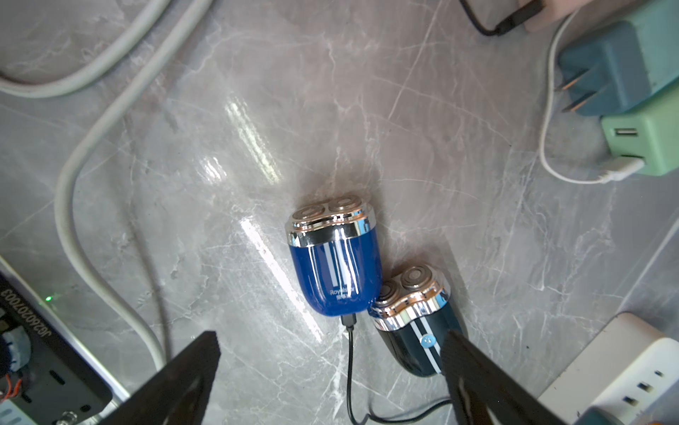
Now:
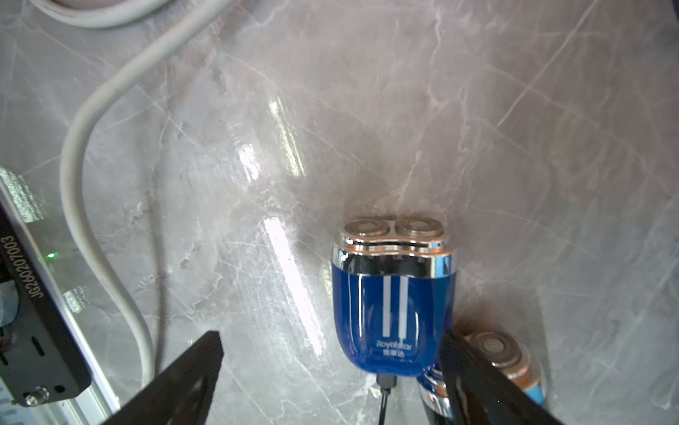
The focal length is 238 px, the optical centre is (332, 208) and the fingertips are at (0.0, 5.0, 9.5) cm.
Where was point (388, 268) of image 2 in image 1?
[326, 236]
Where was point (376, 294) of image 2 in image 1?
[322, 257]
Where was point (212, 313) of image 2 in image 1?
[206, 309]
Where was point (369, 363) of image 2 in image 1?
[331, 310]
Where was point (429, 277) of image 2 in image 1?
[357, 236]
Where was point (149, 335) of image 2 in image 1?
[157, 341]
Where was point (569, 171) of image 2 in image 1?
[443, 141]
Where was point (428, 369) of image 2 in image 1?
[372, 302]
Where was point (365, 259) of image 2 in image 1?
[308, 234]
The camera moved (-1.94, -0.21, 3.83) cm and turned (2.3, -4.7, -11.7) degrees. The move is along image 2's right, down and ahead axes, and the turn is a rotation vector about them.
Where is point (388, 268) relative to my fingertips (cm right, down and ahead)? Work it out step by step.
Same point in image 1: (326, 236)
Lens distortion: small
With the camera's turn undone = (326, 236) rotated by (-2.3, 4.7, 11.7) degrees = (339, 246)
Shift in x = 339 - 388 = -49 px
Pixels from centre = 339 - 332 = 7 px
Depth = (focal length * move right - pixels from centre * move ahead) / shift = (238 * (-1.94) - 7 * 3.83) / (-49) = (-461.72 - 26.81) / (-49) = -488.53 / (-49) = 10.0 cm
Right of the camera ~ 2.4 cm
Down from the camera ~ 2.3 cm
Offset = (right, down, depth) - fingertips = (2.4, 2.3, 10.0) - (0.0, 5.0, 9.5) = (2.4, -2.7, 0.5) cm
Between the fingers? no
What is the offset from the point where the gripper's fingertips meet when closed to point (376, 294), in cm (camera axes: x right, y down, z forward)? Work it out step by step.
Same point in image 1: (322, 257)
Lens distortion: small
With the camera's turn undone = (322, 257) rotated by (-2.3, 4.7, 11.7) degrees = (331, 266)
Shift in x = 331 - 376 = -45 px
Pixels from centre = 331 - 332 = -1 px
Depth = (focal length * move right - pixels from centre * move ahead) / shift = (238 * (-1.94) - (-1) * 3.83) / (-45) = (-461.72 - (-3.83)) / (-45) = -457.89 / (-45) = 10.2 cm
Right of the camera ~ 1.9 cm
Down from the camera ~ 3.4 cm
Offset = (right, down, depth) - fingertips = (1.9, 3.4, 10.2) - (0.0, 5.0, 9.5) = (1.9, -1.6, 0.7) cm
Between the fingers? maybe
